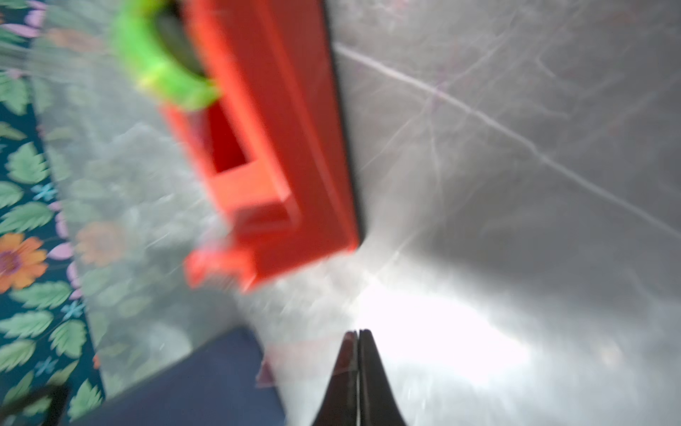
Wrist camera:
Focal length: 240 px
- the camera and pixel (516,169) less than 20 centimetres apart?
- yes
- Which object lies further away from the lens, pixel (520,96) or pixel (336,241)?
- pixel (336,241)
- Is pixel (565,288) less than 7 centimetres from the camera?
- no
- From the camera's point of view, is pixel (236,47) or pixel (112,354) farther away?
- pixel (112,354)
